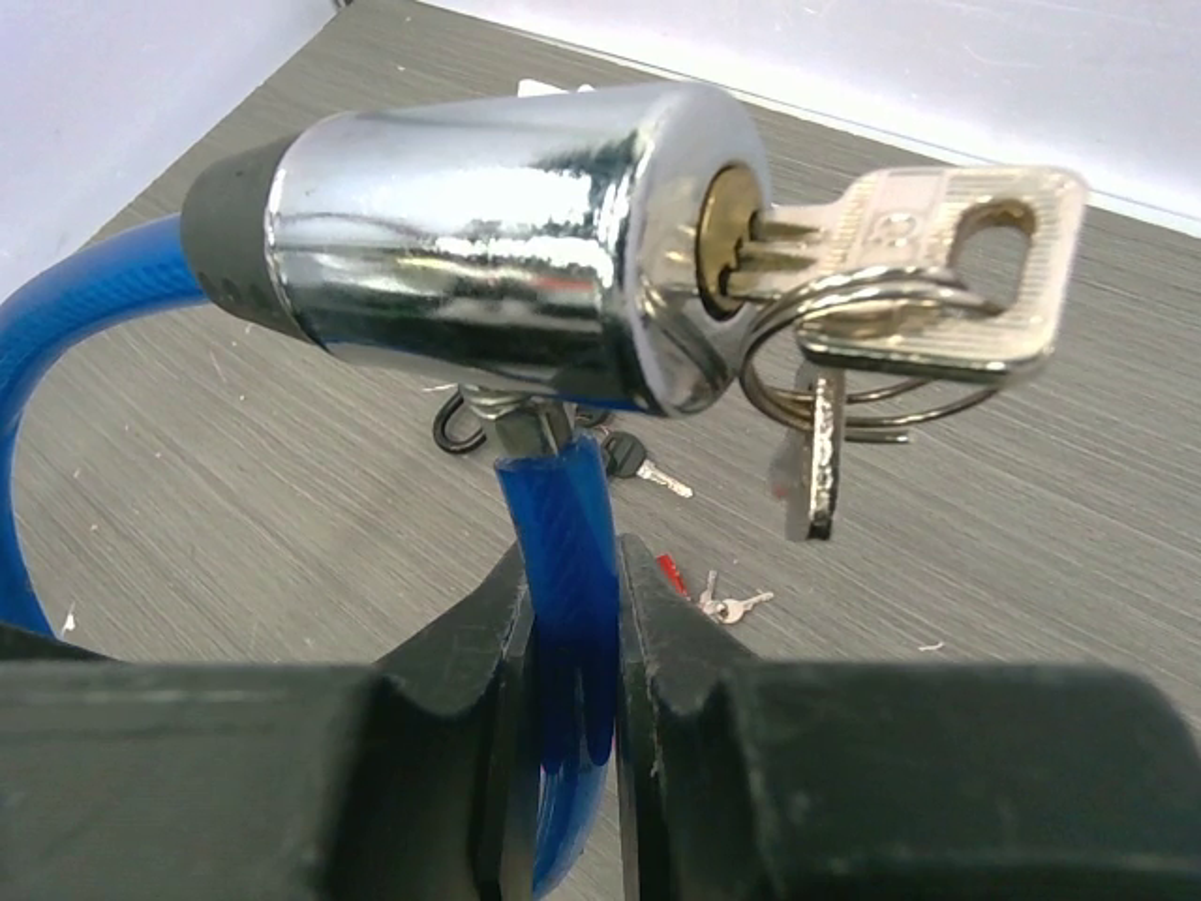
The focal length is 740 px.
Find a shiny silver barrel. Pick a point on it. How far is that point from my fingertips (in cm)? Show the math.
Where the fingertips would meet: pixel (579, 547), depth ~ 14.9 cm
Shiny silver barrel: pixel (501, 243), depth ~ 6.6 cm
Ahead = object depth - fingertip depth = 6.6 - 14.9 = -8.3 cm
Right of the fingertips ~ -0.6 cm
Down from the fingertips ~ -3.7 cm
Distance = sqrt(ahead**2 + right**2 + down**2) = sqrt((-8.3)**2 + (-0.6)**2 + (-3.7)**2) = 9.1 cm
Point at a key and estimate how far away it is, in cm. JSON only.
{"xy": [627, 460], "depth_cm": 44.5}
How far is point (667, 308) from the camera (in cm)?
6.9
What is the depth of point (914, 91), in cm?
50.9
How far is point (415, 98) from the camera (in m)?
0.668
